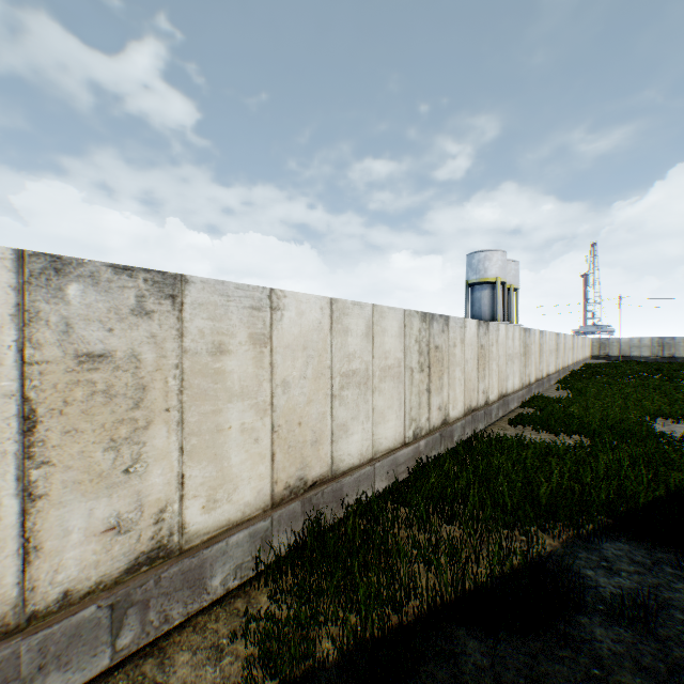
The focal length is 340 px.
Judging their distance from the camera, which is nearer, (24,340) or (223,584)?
(24,340)

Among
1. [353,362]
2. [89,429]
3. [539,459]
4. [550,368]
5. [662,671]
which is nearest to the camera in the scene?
[89,429]

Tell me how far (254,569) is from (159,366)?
285 cm

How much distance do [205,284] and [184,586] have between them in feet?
10.6

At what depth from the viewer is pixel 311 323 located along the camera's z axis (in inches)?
203

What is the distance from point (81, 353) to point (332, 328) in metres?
3.35

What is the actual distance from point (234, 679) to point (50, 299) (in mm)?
3717

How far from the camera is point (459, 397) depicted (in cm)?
991

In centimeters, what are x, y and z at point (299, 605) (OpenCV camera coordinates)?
(-46, 288, 374)

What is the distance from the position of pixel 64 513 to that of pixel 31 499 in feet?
0.92

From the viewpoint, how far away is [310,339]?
5137 millimetres

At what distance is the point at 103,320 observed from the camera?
3072 millimetres

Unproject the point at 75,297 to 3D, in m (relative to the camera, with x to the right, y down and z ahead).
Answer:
(-2.27, -0.38, 2.92)

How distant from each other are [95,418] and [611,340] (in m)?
66.4

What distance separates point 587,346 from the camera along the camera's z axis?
50.0 m

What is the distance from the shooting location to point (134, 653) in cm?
339

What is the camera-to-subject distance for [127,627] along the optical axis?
126 inches

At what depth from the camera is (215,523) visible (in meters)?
3.93

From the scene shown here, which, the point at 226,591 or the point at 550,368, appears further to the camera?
the point at 550,368

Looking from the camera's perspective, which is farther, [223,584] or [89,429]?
[223,584]

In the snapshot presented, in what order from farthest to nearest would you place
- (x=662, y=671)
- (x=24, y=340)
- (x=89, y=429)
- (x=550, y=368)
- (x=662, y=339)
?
(x=662, y=339), (x=550, y=368), (x=662, y=671), (x=89, y=429), (x=24, y=340)

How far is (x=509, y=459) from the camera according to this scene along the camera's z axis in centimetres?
812

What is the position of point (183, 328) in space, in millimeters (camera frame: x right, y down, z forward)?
(-1689, -142, 3639)
